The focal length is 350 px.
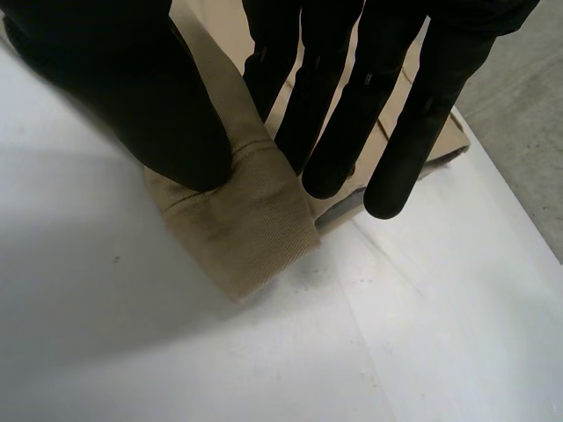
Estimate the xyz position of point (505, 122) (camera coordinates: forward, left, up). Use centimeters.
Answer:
(59.2, -39.1, 14.8)

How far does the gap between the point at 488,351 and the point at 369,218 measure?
0.392ft

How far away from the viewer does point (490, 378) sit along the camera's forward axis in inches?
8.24

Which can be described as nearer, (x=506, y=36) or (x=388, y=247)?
(x=388, y=247)

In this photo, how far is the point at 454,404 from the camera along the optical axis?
0.576 feet

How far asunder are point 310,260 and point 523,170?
57.2cm

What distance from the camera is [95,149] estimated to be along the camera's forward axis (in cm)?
12.9

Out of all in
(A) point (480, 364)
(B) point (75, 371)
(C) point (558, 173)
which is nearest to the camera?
(B) point (75, 371)

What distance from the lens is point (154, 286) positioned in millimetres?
114

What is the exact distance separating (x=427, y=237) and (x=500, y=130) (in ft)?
1.531

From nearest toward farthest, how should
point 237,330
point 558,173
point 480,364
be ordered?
point 237,330 → point 480,364 → point 558,173

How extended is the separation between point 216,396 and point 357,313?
8.2 centimetres

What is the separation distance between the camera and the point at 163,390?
0.325ft

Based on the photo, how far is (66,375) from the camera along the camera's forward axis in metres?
0.090

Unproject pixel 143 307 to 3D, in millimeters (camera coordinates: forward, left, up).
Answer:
(110, 43, -31)

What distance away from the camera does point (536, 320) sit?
12.26 inches

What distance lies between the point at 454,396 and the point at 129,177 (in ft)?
0.625

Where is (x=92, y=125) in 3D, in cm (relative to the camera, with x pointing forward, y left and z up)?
(13.1, 7.1, 3.2)

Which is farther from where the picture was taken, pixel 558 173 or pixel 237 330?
pixel 558 173

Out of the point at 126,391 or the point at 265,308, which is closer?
the point at 126,391

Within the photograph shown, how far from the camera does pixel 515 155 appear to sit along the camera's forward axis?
58.0 centimetres

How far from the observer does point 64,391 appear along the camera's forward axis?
87 millimetres

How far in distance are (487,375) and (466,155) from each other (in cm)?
35.2
